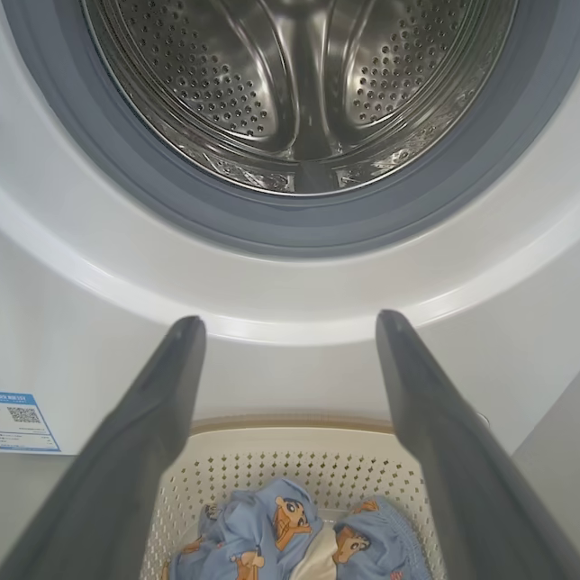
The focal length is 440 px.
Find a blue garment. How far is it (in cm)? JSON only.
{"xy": [377, 542], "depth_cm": 40.4}
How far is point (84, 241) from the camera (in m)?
0.324
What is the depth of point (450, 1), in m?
0.550
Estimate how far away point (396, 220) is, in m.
0.329
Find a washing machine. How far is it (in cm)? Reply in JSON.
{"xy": [105, 132], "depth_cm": 27.7}
